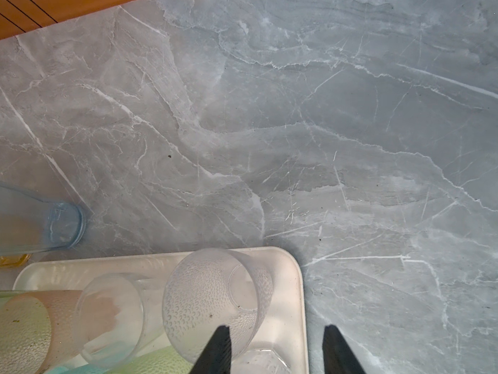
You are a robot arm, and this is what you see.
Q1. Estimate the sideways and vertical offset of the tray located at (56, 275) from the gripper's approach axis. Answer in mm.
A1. left: 294 mm, down: 140 mm

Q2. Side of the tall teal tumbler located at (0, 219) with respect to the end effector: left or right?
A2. left

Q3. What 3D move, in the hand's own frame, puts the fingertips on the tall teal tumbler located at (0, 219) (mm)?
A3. left: 268 mm, down: 34 mm, forward: 141 mm

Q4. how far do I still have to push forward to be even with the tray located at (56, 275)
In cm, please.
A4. 18.5 cm

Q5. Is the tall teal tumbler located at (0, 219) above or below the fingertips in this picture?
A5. above

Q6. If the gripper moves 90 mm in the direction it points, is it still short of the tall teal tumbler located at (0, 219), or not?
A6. yes

